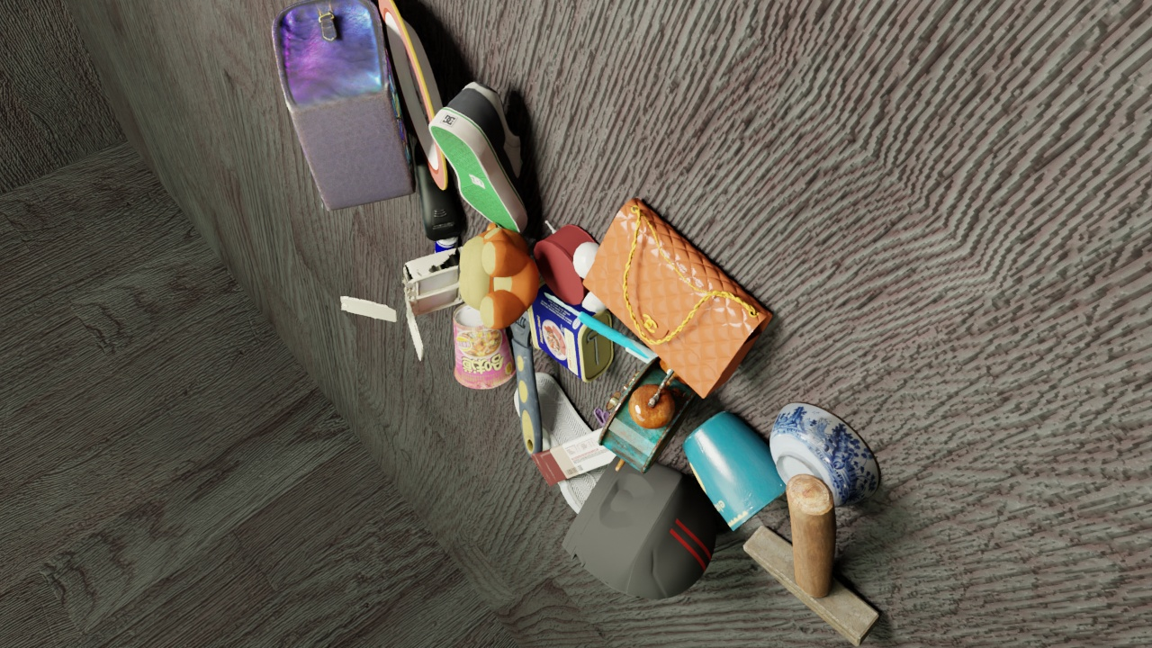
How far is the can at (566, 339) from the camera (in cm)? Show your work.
Edge pixels: (531, 306), (605, 371)
Actual span parallel to the image plane ~ 12.2 cm
Span in the image = sqrt((605 - 531)**2 + (371 - 306)**2) = 98 px
Focal length ~ 830 px
Distance = focal length * actual span / span in the image = 830 * 12.2 / 98 = 103.3 cm
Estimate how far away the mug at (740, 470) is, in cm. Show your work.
Edge pixels: (702, 423), (764, 507)
Actual span parallel to the image plane ~ 11.2 cm
Span in the image = sqrt((764 - 702)**2 + (507 - 423)**2) = 104 px
Distance = focal length * actual span / span in the image = 830 * 11.2 / 104 = 89.4 cm
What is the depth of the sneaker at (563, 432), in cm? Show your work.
Edge pixels: (514, 391), (580, 510)
Actual span parallel to the image plane ~ 20.4 cm
Span in the image = sqrt((580 - 514)**2 + (510 - 391)**2) = 136 px
Distance = focal length * actual span / span in the image = 830 * 20.4 / 136 = 124.5 cm
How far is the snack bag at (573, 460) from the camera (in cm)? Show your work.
Edge pixels: (543, 477), (610, 450)
Actual span parallel to the image plane ~ 10.0 cm
Span in the image = sqrt((610 - 543)**2 + (477 - 450)**2) = 72 px
Distance = focal length * actual span / span in the image = 830 * 10.0 / 72 = 115.3 cm
